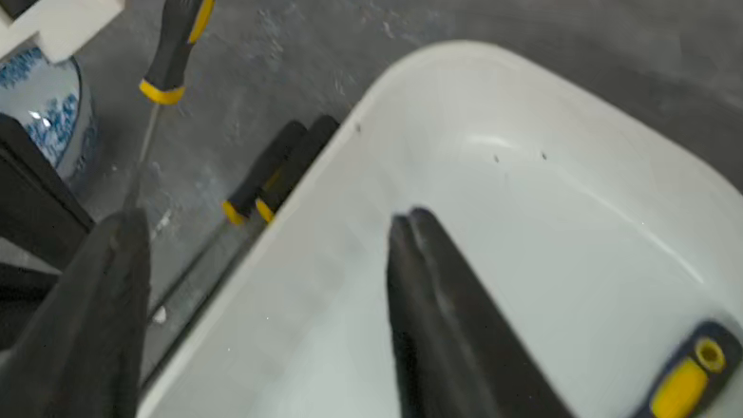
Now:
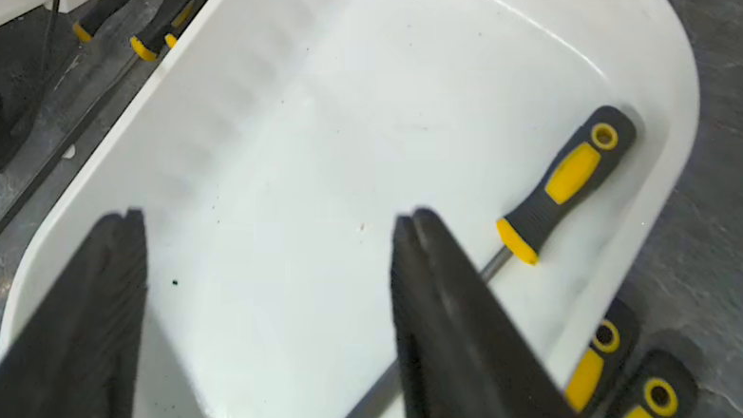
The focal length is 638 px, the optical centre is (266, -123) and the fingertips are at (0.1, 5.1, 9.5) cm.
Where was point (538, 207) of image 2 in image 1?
out of view
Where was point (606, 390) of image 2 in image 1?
out of view
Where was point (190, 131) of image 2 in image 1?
[285, 310]
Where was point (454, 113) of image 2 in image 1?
[549, 311]
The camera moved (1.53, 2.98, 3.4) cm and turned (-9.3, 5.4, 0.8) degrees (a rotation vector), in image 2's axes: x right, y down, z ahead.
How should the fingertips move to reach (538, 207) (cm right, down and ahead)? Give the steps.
Match in image 1: out of view, so can't triangulate
Depth ≈ 22.8 cm
Right of the camera ≈ 9.8 cm
Down from the camera ≈ 11.0 cm
Offset = (right, down, depth) - fingertips = (9.8, 11.0, 22.8) - (0.1, 5.1, 9.5) = (9.7, 5.9, 13.3) cm
Between the fingers? no
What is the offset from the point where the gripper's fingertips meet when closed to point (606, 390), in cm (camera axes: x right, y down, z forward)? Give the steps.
Match in image 1: out of view, so can't triangulate
Depth ≈ 20.0 cm
Right of the camera ≈ 10.7 cm
Down from the camera ≈ 15.0 cm
Offset = (right, down, depth) - fingertips = (10.7, 15.0, 20.0) - (0.1, 5.1, 9.5) = (10.6, 9.9, 10.5) cm
Between the fingers? no
